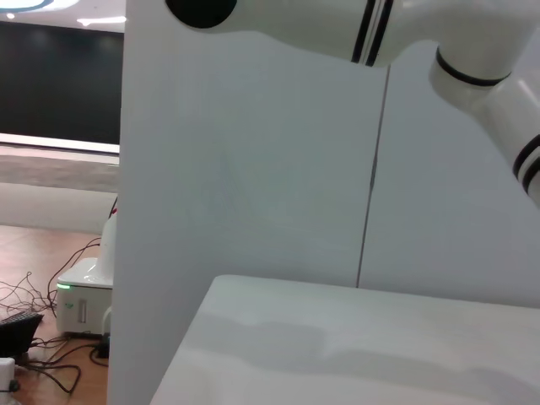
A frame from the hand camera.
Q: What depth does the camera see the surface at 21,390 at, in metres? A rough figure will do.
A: about 1.52 m
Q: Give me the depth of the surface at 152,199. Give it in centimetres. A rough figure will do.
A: about 75 cm
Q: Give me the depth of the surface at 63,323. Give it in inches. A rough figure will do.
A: about 72 in
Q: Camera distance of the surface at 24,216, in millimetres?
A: about 3004 mm
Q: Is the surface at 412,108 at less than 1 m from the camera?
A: yes
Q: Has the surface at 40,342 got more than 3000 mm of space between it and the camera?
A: no
